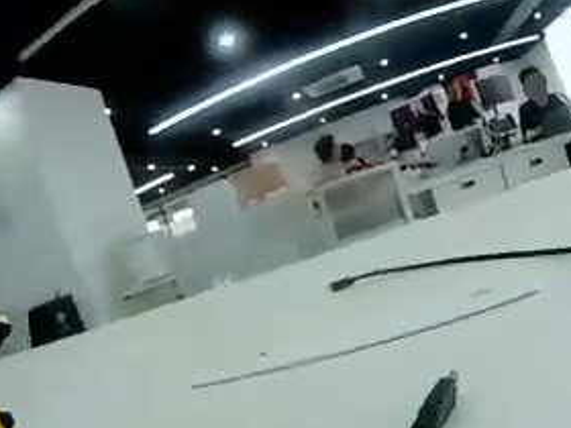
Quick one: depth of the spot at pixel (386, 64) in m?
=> 5.61m
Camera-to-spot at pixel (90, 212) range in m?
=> 2.81m
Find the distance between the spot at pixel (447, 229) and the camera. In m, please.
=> 0.68m
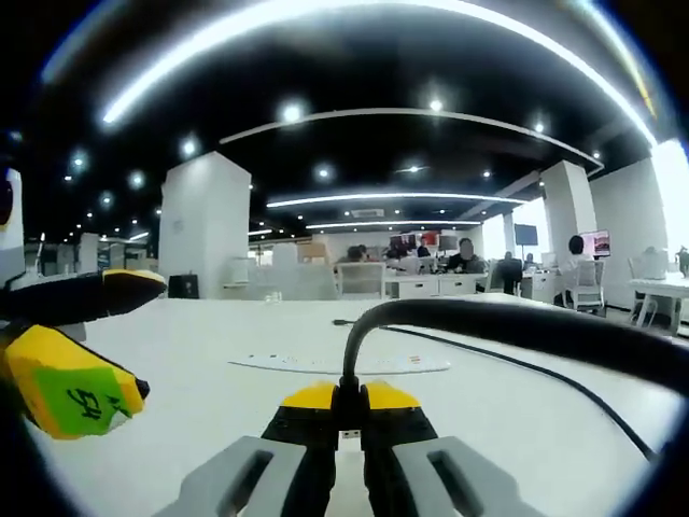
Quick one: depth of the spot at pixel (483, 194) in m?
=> 4.83m
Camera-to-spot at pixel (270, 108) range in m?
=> 2.15m
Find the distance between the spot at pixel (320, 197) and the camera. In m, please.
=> 4.90m
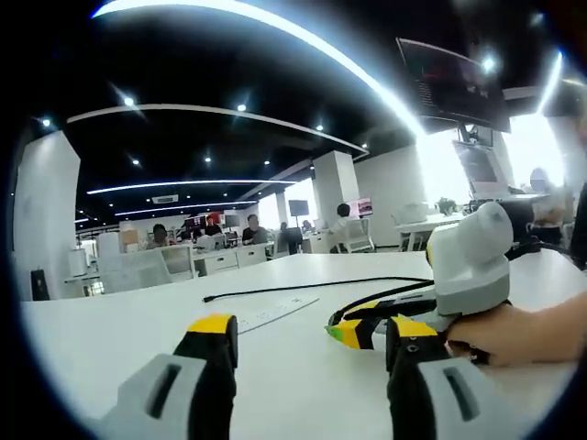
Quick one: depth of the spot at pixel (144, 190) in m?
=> 3.89m
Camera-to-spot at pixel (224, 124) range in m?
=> 2.76m
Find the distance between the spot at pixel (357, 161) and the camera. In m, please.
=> 5.73m
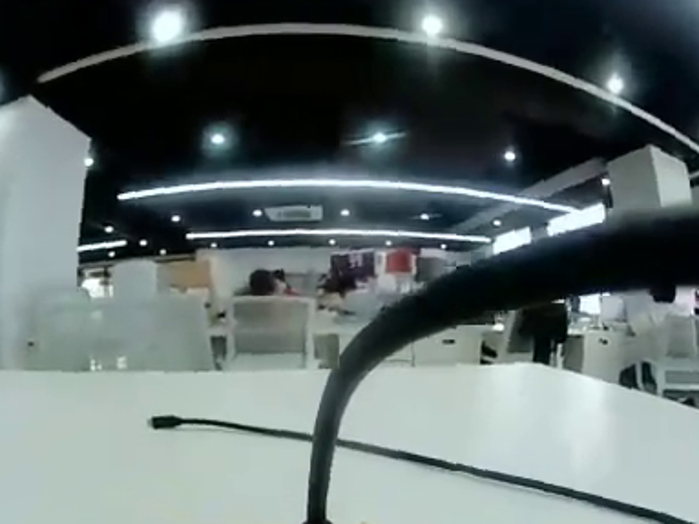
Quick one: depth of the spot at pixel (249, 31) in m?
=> 2.14m
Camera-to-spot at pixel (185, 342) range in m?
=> 0.91m
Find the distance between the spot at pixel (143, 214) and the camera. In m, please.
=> 4.96m
